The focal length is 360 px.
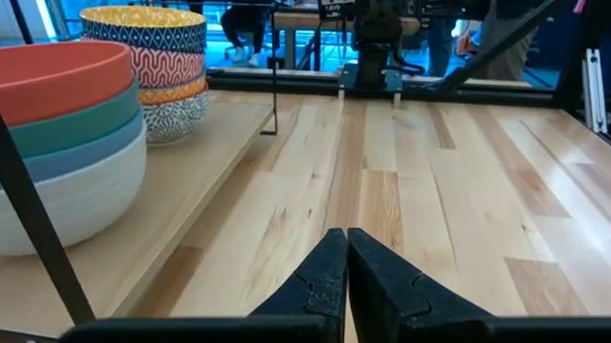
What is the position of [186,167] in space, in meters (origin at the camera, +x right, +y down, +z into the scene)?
(-0.122, -0.004, 0.376)

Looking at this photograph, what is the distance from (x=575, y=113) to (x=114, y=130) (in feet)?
2.52

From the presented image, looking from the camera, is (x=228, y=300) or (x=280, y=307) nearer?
(x=280, y=307)

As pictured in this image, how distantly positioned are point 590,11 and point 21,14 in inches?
200.61

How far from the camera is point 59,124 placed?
0.20 metres

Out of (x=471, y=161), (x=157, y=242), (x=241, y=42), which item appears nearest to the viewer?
(x=157, y=242)

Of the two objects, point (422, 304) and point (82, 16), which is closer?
point (422, 304)

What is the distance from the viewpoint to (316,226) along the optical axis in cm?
36.4

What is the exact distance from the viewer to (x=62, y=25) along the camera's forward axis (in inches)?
180.50

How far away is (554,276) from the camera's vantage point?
0.998 feet

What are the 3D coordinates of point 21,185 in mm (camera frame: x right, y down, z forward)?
(-119, 6, 153)

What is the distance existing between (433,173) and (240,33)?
4.19 metres

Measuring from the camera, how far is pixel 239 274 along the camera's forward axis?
0.31 metres

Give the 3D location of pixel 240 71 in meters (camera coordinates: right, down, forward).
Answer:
(-0.144, -0.222, 0.814)

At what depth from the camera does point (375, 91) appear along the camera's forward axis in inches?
28.05

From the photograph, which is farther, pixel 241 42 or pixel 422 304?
pixel 241 42

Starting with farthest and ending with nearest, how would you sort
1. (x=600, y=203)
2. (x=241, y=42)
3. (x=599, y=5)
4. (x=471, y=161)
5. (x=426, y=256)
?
1. (x=241, y=42)
2. (x=599, y=5)
3. (x=471, y=161)
4. (x=600, y=203)
5. (x=426, y=256)

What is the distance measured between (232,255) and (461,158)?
348 millimetres

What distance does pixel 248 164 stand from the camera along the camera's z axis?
1.592ft

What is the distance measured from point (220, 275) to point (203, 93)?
21.2 cm

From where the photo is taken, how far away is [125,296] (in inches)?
8.90

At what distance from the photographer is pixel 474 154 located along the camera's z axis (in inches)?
20.33

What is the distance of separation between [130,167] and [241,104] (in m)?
0.32
